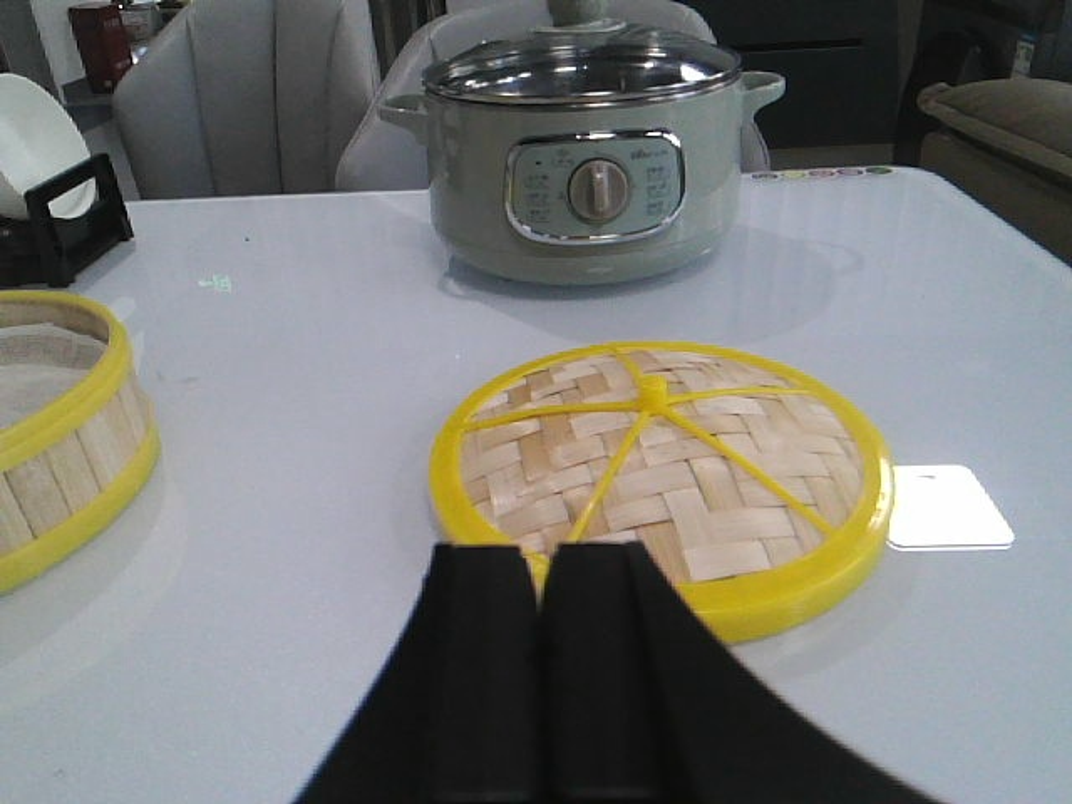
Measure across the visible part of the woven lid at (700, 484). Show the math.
Actual size: about 21.3 cm
Edge pixels: (456, 412), (883, 539)
Size in the image = sqrt((883 - 456)^2 + (539 - 412)^2) = 445 px
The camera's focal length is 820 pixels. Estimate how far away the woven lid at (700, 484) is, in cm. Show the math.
Depth = focal length * actual size / size in the image = 820 * 21.3 / 445 = 39.2 cm
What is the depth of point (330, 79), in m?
1.393
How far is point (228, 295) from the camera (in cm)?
64.3
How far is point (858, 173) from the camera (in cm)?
83.5
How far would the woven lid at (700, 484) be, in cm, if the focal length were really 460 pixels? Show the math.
Depth = focal length * actual size / size in the image = 460 * 21.3 / 445 = 22.0 cm
